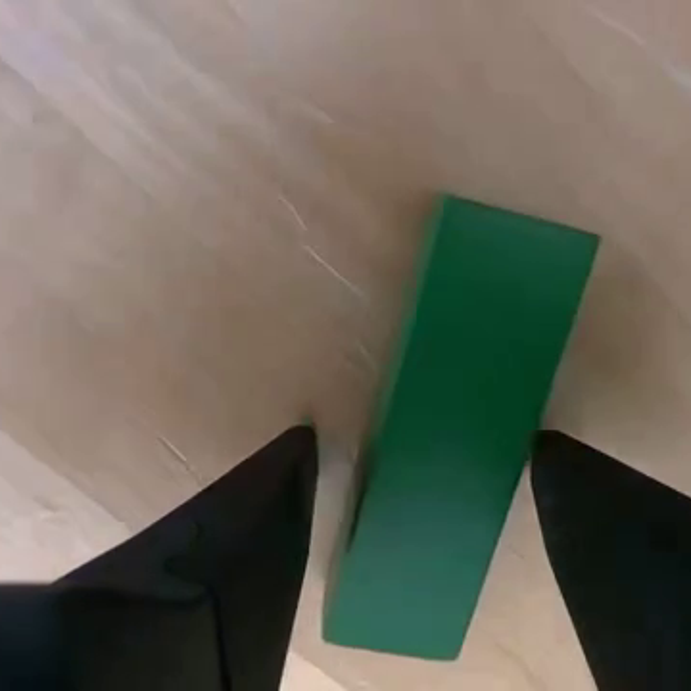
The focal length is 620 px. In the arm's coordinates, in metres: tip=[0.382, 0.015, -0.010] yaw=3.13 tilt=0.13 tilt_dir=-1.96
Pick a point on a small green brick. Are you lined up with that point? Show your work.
Small green brick: pixel (473, 415)
Spot straight below the gripper: (432, 460)
Offset right in the image ≈ 0.004 m
Offset up in the image ≈ 0.011 m
Image right, in the arm's axes = (cos(yaw), sin(yaw)) = (cos(3.13), sin(3.13)) = (-1.000, 0.012)
Image up, in the arm's axes = (-sin(yaw), cos(yaw)) = (-0.012, -1.000)
Move = offset right · image right + offset up · image up = 0.004 · (-1.000, 0.012) + 0.011 · (-0.012, -1.000) = (-0.004, -0.011) m
Target = tip + move = (0.382, 0.015) + (-0.004, -0.011) = (0.378, 0.004) m
Length of the move = √((-0.004)² + (-0.011)²) = 0.012 m
Lined up (within 0.02 m)? 0.012 < 0.02, so yes
